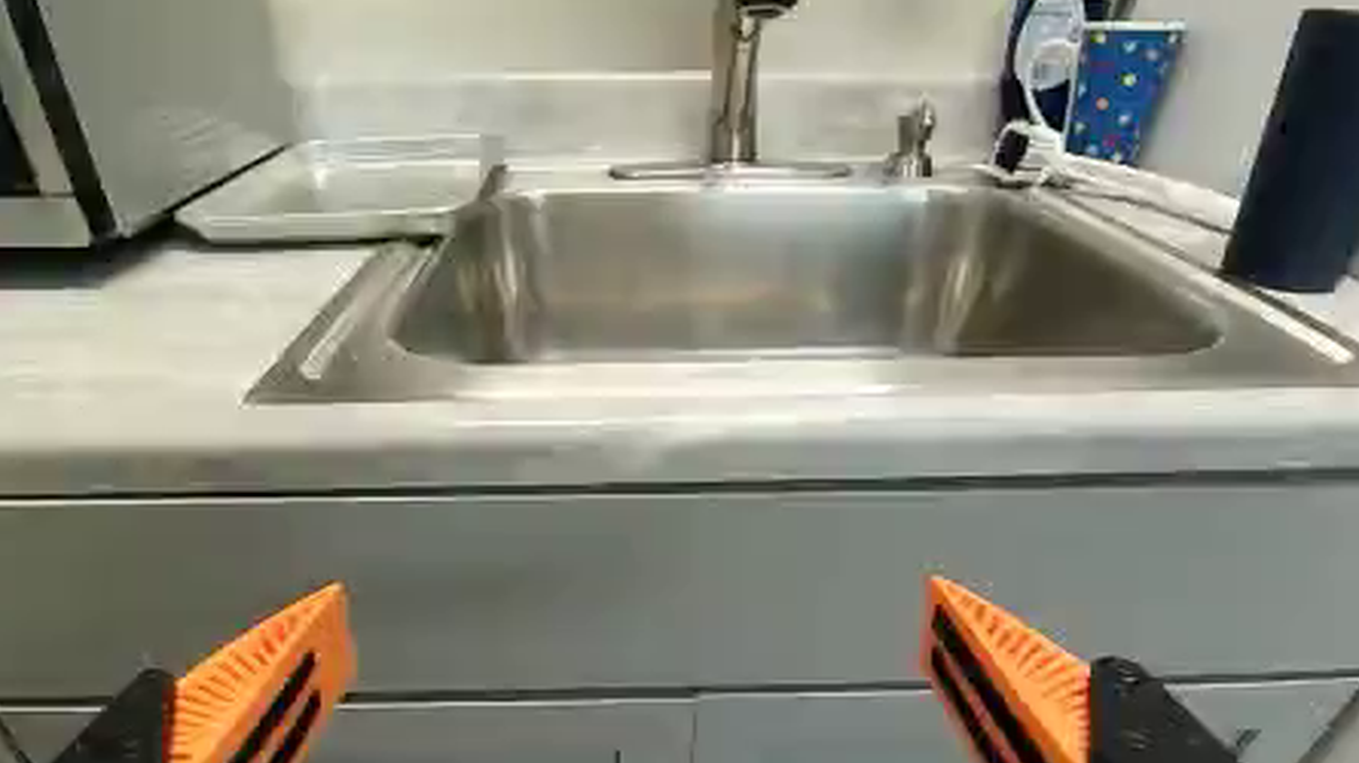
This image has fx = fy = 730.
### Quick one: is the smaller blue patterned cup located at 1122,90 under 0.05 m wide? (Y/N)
N

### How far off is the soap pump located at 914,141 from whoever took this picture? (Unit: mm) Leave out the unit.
768

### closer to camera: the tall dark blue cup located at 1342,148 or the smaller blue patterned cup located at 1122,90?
tall dark blue cup

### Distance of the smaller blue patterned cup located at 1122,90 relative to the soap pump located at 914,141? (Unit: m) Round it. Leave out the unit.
0.19

